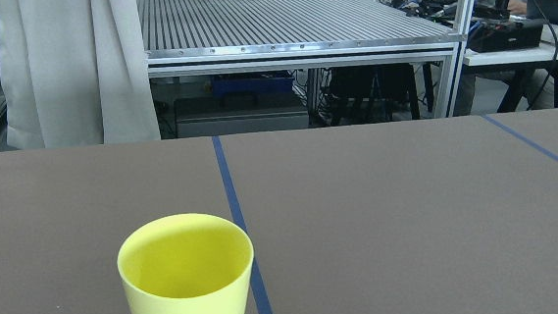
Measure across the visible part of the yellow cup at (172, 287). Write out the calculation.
Actual size: about 6.7 cm
Edges: (124, 287), (247, 287)
Size in pixels = 247 - 124 = 123 px
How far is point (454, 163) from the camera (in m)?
0.542
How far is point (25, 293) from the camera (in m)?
0.354
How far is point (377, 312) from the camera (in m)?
0.336
